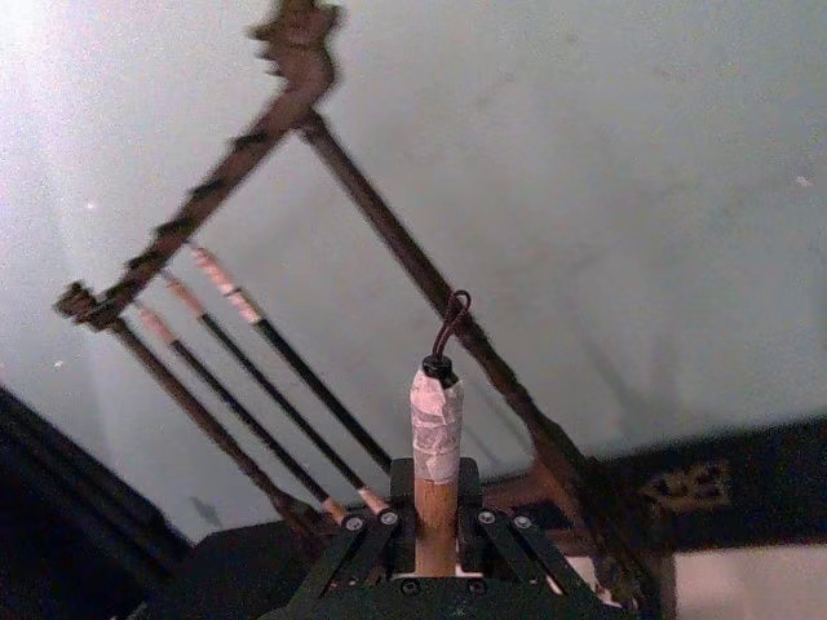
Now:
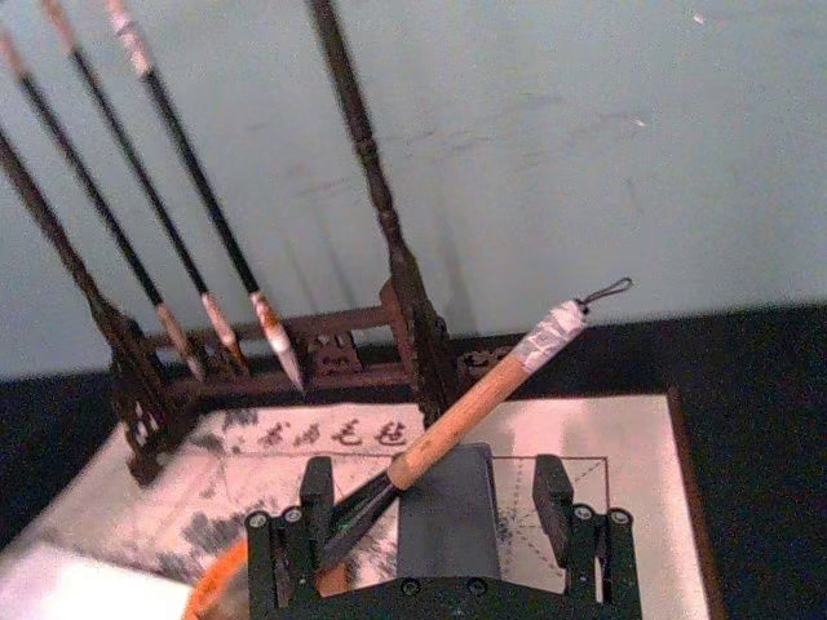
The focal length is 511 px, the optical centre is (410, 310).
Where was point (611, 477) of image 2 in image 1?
out of view
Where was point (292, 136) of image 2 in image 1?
[408, 292]
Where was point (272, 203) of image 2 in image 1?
[407, 354]
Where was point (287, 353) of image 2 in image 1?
hidden
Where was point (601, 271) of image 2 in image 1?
[807, 354]
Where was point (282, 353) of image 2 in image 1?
hidden
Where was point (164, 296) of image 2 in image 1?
[337, 449]
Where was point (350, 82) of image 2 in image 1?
[436, 283]
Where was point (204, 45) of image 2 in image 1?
[311, 237]
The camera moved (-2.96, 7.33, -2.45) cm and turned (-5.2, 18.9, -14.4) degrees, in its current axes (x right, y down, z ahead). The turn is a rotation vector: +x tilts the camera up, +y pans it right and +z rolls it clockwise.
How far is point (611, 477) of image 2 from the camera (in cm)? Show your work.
Same point in image 1: out of view, so can't triangulate
Depth ≈ 29.0 cm
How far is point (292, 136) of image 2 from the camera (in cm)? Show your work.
Same point in image 1: (408, 292)
Lens distortion: small
With the camera's turn undone = (408, 292) rotated by (5.2, -18.9, 14.4) degrees = (245, 221)
Parallax in y = 221 - 136 = 85 px
Pixels from centre = 221 - 310 = -89 px
Depth = (focal length * move down - pixels from centre * move ahead) / parallax = (511 * 7.33 - (-89) * (-2.45)) / 85 = (3745.63 - 218.05) / 85 = 3527.58 / 85 = 41.5 cm
